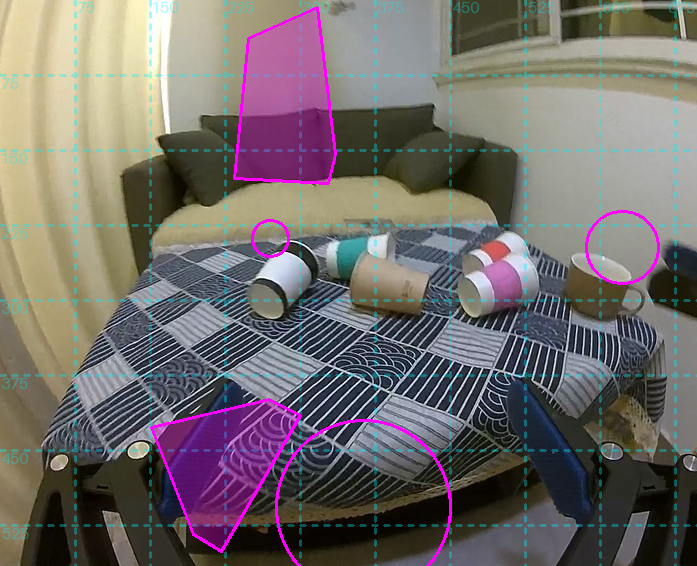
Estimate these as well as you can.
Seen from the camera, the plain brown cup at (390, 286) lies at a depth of 401 mm.
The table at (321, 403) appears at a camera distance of 282 mm.
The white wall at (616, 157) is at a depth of 596 mm.
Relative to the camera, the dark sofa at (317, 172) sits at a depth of 1427 mm.
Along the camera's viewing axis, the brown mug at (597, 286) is 352 mm out.
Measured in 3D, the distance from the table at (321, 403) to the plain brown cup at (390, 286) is 175 mm.
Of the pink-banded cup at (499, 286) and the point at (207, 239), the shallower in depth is the pink-banded cup at (499, 286).
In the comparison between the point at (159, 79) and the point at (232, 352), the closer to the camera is the point at (232, 352).
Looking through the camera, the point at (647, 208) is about 532 mm away.
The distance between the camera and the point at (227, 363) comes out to 334 mm.
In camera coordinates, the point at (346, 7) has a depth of 1211 mm.
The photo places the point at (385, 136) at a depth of 1358 mm.
